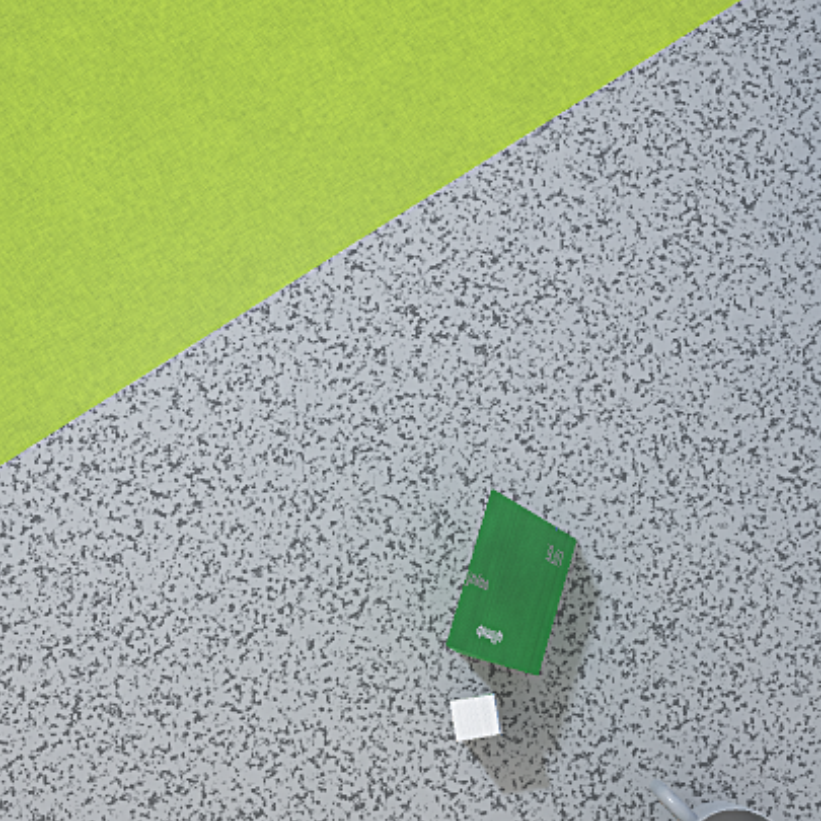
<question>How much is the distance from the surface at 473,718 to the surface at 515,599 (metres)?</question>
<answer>0.079</answer>
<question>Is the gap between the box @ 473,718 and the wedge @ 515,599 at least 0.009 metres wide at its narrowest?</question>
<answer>yes</answer>
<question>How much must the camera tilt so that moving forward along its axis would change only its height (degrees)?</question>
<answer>12</answer>
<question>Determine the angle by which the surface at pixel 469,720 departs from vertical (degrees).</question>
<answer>90</answer>
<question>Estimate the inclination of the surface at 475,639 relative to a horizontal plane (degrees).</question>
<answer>68</answer>
